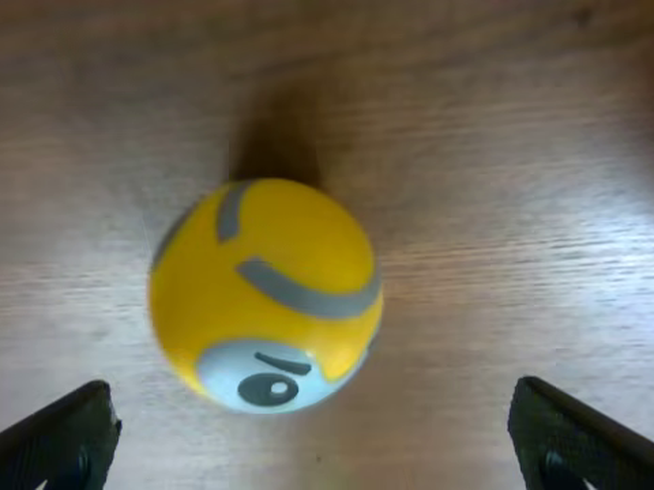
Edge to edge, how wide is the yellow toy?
Somewhere near 0.051 meters.
